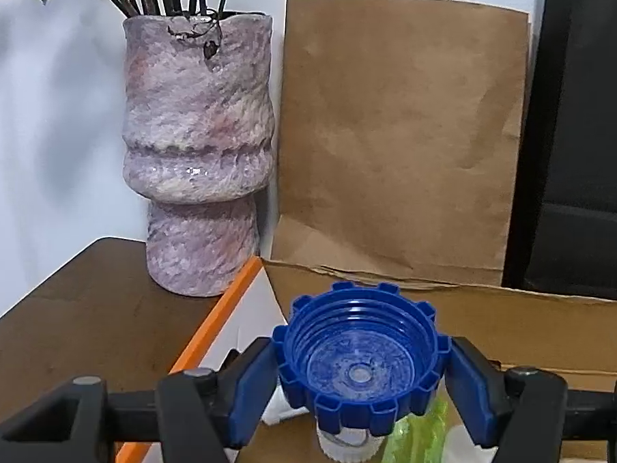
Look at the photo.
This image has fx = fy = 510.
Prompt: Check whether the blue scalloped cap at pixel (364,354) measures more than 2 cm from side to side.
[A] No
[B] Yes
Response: B

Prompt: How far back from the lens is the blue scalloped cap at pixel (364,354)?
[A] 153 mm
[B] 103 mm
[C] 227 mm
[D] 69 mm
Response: A

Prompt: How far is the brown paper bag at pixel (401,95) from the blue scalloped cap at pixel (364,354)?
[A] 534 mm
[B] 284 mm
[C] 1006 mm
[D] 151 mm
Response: B

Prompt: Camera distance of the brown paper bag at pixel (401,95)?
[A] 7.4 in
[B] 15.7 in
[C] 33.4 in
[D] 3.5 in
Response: B

